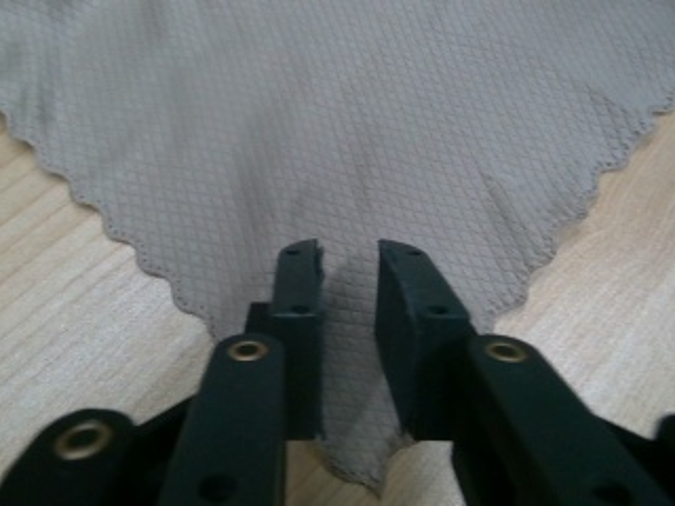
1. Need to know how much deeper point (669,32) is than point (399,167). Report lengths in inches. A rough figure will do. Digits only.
1
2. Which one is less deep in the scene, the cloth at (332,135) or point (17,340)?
point (17,340)
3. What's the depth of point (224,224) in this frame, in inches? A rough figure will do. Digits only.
5
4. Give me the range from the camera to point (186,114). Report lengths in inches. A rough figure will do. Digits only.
5
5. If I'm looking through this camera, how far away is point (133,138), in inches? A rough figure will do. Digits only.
5
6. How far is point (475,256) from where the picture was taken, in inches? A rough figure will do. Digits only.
5
